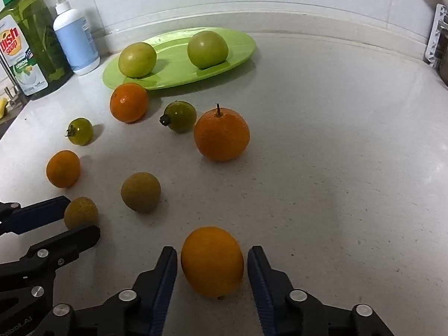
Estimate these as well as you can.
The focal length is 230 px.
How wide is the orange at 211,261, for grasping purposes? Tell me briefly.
It measures about 3.1 centimeters.
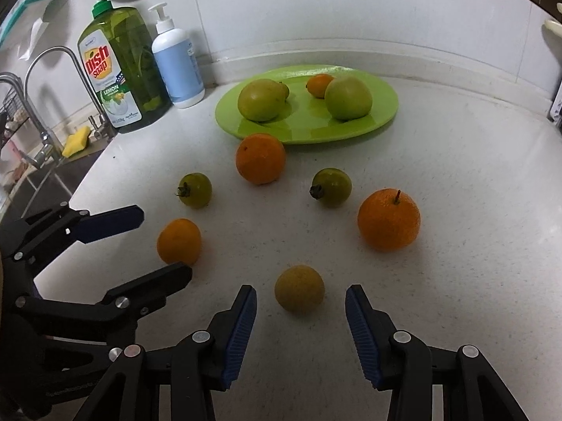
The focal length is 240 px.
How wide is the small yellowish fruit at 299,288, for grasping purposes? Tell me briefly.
It measures about 2.7 centimeters.
